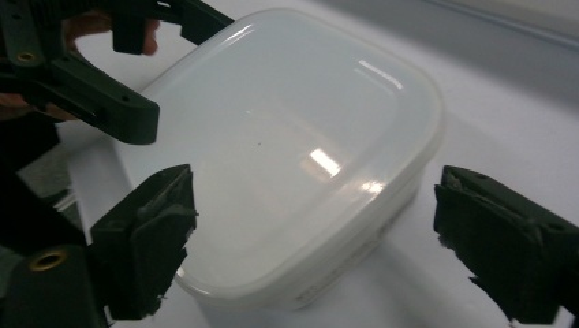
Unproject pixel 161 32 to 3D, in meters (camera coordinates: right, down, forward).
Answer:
(-0.134, -0.139, 0.311)

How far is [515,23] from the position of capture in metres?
0.191

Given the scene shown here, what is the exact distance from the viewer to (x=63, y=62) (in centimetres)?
11.3

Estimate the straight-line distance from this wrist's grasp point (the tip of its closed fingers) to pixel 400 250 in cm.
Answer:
6.7

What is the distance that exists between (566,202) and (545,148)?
0.030 meters

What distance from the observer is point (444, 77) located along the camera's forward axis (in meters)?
0.190

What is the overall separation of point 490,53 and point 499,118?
0.053 metres

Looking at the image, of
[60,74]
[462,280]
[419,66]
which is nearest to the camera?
[60,74]

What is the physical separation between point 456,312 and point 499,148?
0.088 meters

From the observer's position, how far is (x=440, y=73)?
193mm

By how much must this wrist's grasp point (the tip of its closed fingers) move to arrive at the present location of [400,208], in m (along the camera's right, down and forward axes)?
(0.050, 0.017, 0.043)

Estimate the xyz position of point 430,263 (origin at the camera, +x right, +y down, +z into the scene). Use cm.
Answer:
(6.6, 4.7, 13.8)

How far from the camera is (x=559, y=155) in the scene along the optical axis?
0.486 feet

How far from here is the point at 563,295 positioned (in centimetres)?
6.3

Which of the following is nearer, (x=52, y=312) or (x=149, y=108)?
(x=52, y=312)

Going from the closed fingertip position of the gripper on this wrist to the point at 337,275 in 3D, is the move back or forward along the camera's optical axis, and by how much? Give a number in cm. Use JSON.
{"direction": "forward", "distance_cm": 3.3}

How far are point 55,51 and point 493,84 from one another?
225 mm

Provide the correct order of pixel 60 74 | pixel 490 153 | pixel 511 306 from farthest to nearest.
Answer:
pixel 490 153, pixel 60 74, pixel 511 306

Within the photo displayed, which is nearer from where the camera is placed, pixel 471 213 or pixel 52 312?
pixel 52 312

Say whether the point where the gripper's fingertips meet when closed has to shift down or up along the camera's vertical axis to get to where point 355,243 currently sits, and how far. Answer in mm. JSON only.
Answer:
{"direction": "down", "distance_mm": 34}

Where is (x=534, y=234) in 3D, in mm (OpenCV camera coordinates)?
(53, 15, 64)

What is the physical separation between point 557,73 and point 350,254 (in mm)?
161

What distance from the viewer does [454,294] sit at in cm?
13.0

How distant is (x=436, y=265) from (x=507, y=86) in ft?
0.387

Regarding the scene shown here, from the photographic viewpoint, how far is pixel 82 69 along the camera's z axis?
0.113 m

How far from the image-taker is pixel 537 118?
161 millimetres

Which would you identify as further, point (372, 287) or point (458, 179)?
point (372, 287)
